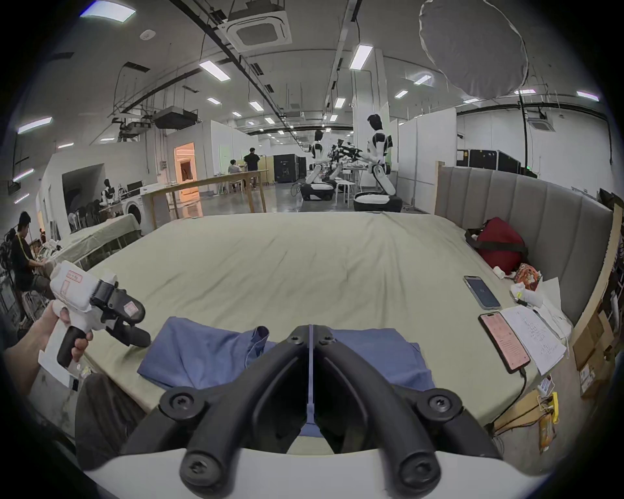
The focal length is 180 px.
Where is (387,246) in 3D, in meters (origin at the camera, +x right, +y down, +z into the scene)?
(0.273, -0.013, 0.634)

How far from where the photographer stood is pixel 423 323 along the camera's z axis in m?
0.302

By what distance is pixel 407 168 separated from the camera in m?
3.094

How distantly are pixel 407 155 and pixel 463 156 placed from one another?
1.727 meters

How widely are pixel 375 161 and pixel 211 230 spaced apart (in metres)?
2.128

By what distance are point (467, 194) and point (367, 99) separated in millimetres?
5783

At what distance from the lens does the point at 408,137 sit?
9.238ft

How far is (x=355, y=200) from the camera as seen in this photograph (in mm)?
2542

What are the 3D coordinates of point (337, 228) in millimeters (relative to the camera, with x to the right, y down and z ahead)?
(114, -94, 824)

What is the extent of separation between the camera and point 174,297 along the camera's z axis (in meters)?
0.377

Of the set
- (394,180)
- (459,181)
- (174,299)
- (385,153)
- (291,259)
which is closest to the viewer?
(174,299)

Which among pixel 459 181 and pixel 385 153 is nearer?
pixel 459 181

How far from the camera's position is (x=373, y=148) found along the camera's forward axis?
7.136ft

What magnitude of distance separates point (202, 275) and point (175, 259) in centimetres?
23.0

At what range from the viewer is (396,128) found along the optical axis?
322.4 centimetres

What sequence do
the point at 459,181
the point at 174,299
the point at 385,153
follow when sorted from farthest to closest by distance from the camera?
the point at 385,153 > the point at 459,181 > the point at 174,299

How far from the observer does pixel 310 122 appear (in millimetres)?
6982

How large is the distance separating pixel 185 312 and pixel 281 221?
0.706 m

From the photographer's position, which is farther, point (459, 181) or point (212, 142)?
point (212, 142)

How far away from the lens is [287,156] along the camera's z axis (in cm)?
699.5

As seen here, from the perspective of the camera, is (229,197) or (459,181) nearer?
(459,181)

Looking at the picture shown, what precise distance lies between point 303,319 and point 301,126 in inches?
341.56

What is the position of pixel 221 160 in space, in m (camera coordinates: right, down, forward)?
(-3.580, -3.511, 6.209)
